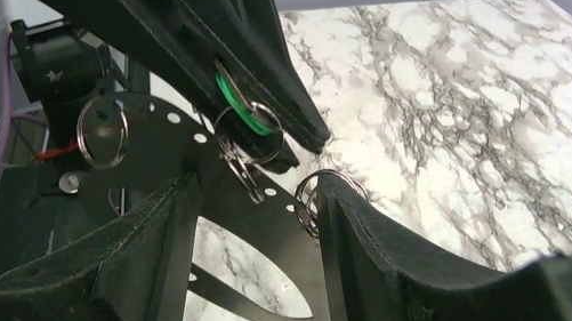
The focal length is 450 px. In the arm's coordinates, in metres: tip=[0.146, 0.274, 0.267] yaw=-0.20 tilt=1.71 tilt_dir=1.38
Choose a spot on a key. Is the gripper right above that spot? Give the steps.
Key: at (236, 97)
Going straight down, the gripper lands at: (255, 186)
Offset right in the image ≈ -0.005 m
Offset up in the image ≈ -0.005 m (measured in the arm's xy plane; from this camera angle, the point appears above the landing spot)
Image right, in the arm's axes = (cos(yaw), sin(yaw)) = (cos(-0.20), sin(-0.20)) = (0.980, -0.199)
Image up, in the arm's axes = (-sin(yaw), cos(yaw)) = (0.199, 0.980)
Move = offset right × image right + offset up × image up = -0.005 × (0.980, -0.199) + (-0.005) × (0.199, 0.980) = (-0.006, -0.004) m
New position = tip + move = (0.146, 0.274) + (-0.006, -0.004) = (0.140, 0.270) m
Length of the move = √((-0.006)² + (-0.004)²) = 0.007 m
Lined up (within 0.02 m)? 0.007 < 0.02, so yes
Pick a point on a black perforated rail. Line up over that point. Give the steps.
Black perforated rail: at (166, 135)
Going straight down, the gripper lands at: (255, 186)
Offset right in the image ≈ -0.028 m
Offset up in the image ≈ 0.003 m
Image right, in the arm's axes = (cos(yaw), sin(yaw)) = (cos(-0.20), sin(-0.20)) = (0.980, -0.199)
Image up, in the arm's axes = (-sin(yaw), cos(yaw)) = (0.199, 0.980)
Move = offset right × image right + offset up × image up = -0.028 × (0.980, -0.199) + 0.003 × (0.199, 0.980) = (-0.027, 0.009) m
New position = tip + move = (0.146, 0.274) + (-0.027, 0.009) = (0.119, 0.283) m
Length of the move = √((-0.027)² + 0.009²) = 0.028 m
Lined up before the move (within 0.02 m)? 0.028 ≥ 0.02, so no
